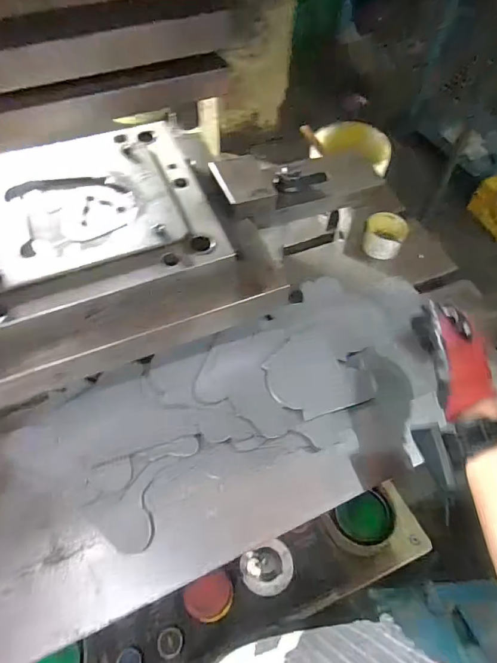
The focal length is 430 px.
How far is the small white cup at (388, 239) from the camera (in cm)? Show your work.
Endpoints: (385, 212), (385, 260)
Physical size ≈ 8.3 cm
Apparent size = 260 - 212 = 48 px
Depth = focal length * physical size / apparent size = 430 * 8.3 / 48 = 74.4 cm
